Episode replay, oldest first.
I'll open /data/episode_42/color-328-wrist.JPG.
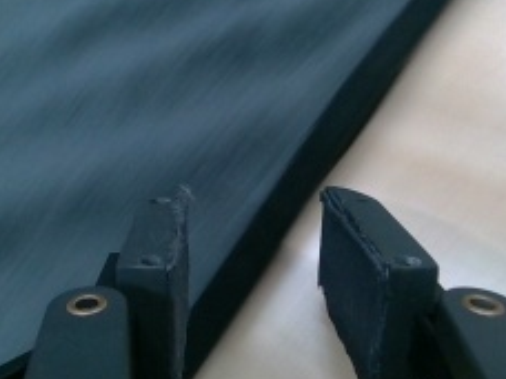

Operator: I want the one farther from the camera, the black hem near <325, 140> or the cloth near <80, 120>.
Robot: Checking the black hem near <325, 140> against the cloth near <80, 120>, the farther from the camera turns out to be the cloth.
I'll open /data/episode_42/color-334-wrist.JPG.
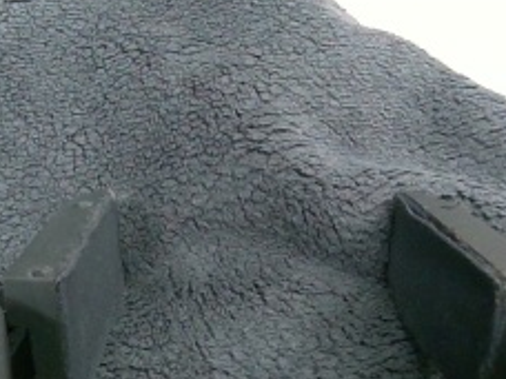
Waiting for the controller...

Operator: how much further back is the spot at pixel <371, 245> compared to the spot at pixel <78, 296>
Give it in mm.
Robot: The additional distance from the camera to the spot at pixel <371, 245>, beyond the spot at pixel <78, 296>, is 30 millimetres.
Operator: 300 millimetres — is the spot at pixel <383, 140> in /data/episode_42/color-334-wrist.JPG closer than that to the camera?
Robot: yes
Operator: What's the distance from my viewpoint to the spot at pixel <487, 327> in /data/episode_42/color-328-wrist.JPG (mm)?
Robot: The spot at pixel <487, 327> in /data/episode_42/color-328-wrist.JPG has a depth from the camera of 67 millimetres.
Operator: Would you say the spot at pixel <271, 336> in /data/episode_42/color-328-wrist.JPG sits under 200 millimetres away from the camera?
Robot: yes
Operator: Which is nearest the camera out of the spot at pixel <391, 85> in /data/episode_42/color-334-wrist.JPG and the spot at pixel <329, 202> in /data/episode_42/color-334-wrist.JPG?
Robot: Of the spot at pixel <391, 85> in /data/episode_42/color-334-wrist.JPG and the spot at pixel <329, 202> in /data/episode_42/color-334-wrist.JPG, the lower depth value goes to the spot at pixel <329, 202> in /data/episode_42/color-334-wrist.JPG.
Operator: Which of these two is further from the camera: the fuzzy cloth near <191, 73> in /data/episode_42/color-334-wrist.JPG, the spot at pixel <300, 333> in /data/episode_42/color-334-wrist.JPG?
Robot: Of the two, the fuzzy cloth near <191, 73> in /data/episode_42/color-334-wrist.JPG and the spot at pixel <300, 333> in /data/episode_42/color-334-wrist.JPG, the farther is the fuzzy cloth near <191, 73> in /data/episode_42/color-334-wrist.JPG.
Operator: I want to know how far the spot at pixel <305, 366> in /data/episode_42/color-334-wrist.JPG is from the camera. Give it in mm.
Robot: The depth at the spot at pixel <305, 366> in /data/episode_42/color-334-wrist.JPG is 90 millimetres.
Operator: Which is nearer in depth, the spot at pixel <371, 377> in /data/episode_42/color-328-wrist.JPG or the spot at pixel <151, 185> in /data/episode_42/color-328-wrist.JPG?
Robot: Checking the spot at pixel <371, 377> in /data/episode_42/color-328-wrist.JPG against the spot at pixel <151, 185> in /data/episode_42/color-328-wrist.JPG, the one with less depth is the spot at pixel <371, 377> in /data/episode_42/color-328-wrist.JPG.
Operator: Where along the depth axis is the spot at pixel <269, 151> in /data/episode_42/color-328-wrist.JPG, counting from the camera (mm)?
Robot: The depth of the spot at pixel <269, 151> in /data/episode_42/color-328-wrist.JPG is 140 millimetres.
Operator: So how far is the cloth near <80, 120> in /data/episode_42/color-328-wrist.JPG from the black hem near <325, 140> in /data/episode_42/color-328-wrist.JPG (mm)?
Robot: The distance of the cloth near <80, 120> in /data/episode_42/color-328-wrist.JPG from the black hem near <325, 140> in /data/episode_42/color-328-wrist.JPG is about 90 millimetres.
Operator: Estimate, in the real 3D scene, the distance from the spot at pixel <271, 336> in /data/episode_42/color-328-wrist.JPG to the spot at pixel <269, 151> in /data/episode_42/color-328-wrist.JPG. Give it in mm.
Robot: The spot at pixel <271, 336> in /data/episode_42/color-328-wrist.JPG and the spot at pixel <269, 151> in /data/episode_42/color-328-wrist.JPG sit about 51 millimetres from each other.
